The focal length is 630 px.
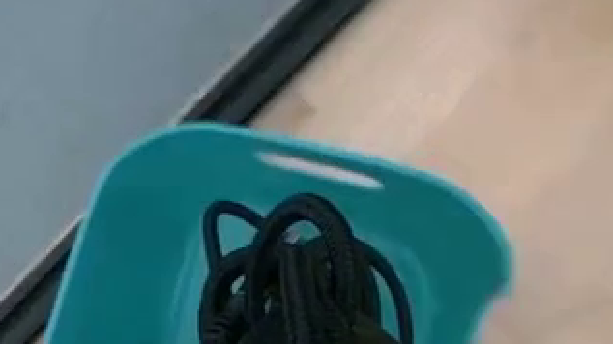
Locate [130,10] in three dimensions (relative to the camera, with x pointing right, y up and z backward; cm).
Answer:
(-29.9, 27.1, -106.7)

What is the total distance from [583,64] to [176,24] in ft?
2.774

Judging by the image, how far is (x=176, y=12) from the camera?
1.044 m

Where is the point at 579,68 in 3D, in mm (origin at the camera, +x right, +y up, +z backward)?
(119, 45, -287)

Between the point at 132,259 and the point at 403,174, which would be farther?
the point at 132,259

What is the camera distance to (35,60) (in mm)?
1089

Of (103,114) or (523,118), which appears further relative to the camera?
(103,114)

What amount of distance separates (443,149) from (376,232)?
52 millimetres

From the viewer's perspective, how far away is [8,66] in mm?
1098

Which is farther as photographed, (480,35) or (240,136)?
(480,35)

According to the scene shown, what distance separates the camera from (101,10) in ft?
3.543

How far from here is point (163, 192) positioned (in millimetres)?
257

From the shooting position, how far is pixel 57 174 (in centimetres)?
103.5

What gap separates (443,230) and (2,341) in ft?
0.691

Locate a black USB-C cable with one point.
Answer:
(300,294)

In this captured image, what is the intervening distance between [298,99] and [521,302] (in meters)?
0.135

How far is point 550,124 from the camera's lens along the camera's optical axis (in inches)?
11.18

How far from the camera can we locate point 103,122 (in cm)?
103.4
